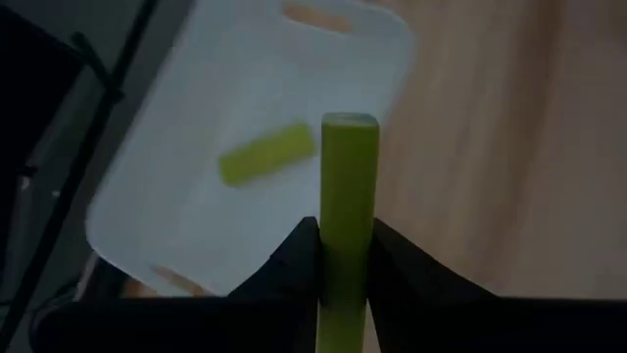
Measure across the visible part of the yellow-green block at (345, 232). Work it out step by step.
Actual size ≈ 1.4 cm
Edges: (319, 232), (371, 233)
Apparent size = √((371 - 319)² + (233 - 232)²) = 52 px
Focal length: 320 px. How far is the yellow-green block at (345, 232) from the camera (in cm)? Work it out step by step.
Depth = focal length × actual size / apparent size = 320 × 1.4 / 52 = 8.6 cm
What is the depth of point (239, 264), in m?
0.239
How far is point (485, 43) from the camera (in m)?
0.247
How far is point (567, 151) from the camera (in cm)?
22.0
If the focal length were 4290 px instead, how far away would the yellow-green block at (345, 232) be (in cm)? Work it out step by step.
Depth = focal length × actual size / apparent size = 4290 × 1.4 / 52 = 115.5 cm
